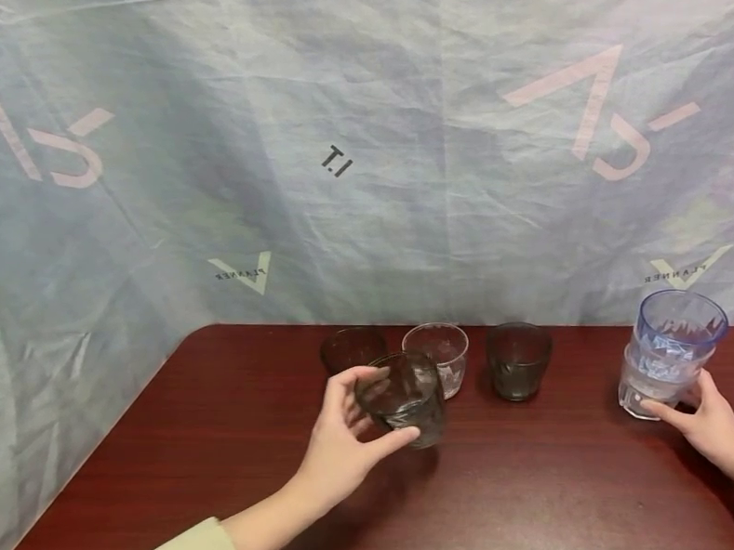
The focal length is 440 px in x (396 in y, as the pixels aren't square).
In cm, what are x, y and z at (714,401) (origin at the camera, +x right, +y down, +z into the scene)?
(38.1, 15.5, 42.2)

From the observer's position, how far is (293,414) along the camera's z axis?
644mm

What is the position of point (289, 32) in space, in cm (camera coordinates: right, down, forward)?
(-7.1, -25.6, 45.2)

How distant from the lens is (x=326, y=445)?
0.385 m

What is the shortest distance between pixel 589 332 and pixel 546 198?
27.7 centimetres

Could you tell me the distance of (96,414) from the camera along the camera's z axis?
603 millimetres

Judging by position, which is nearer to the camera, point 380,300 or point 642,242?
point 642,242

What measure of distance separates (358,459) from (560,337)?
0.402m

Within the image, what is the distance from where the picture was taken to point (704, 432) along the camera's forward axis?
402 millimetres

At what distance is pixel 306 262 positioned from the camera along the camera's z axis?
2.111ft

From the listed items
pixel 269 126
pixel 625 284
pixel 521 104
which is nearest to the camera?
pixel 521 104

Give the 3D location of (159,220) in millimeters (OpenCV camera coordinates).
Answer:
(-274, -80, 663)

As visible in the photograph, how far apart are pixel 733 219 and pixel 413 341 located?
446mm

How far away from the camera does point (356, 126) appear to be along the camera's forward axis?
0.493 m

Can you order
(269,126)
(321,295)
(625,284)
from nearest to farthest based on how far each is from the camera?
1. (269,126)
2. (625,284)
3. (321,295)

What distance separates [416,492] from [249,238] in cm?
42.2

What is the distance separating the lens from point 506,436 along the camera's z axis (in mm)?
508

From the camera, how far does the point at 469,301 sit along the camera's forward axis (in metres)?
0.642

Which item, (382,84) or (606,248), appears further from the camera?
(606,248)

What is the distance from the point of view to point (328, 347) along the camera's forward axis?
582 millimetres

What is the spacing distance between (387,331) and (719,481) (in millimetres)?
426

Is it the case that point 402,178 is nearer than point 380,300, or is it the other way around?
point 402,178

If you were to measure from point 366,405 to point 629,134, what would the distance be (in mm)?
407
